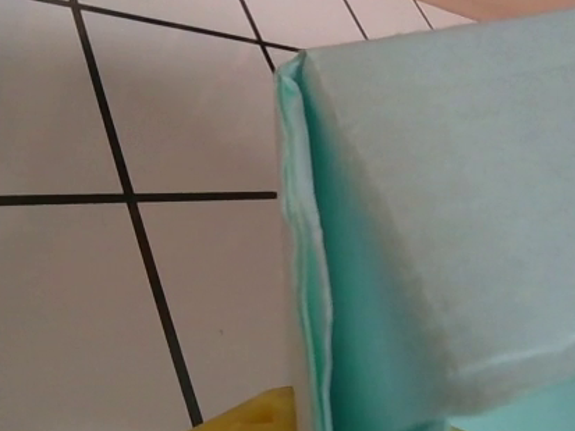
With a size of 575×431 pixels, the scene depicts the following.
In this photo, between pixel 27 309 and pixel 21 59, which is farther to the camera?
pixel 21 59

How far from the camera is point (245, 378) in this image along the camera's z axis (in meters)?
0.19

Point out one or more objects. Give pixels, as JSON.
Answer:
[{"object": "paper box", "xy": [539, 161]}]

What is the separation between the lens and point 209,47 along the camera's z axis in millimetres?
279

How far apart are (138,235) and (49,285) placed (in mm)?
36

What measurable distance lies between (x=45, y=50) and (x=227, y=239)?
10.4 centimetres

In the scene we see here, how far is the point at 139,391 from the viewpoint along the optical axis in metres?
0.17

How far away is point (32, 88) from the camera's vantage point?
0.684 ft

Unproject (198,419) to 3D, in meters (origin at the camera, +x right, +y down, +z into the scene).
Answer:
(-0.028, 0.064, 0.173)

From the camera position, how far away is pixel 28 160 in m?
0.19

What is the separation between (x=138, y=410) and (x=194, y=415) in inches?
0.69

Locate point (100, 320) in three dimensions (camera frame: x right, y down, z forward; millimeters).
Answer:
(-58, 33, 174)

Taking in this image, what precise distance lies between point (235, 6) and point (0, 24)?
13.3cm

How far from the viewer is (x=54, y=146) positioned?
0.656 feet

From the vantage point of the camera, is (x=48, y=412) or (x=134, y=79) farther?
(x=134, y=79)

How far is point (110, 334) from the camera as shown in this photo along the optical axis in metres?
0.17

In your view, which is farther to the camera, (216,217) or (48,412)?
(216,217)

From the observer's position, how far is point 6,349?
0.509 ft
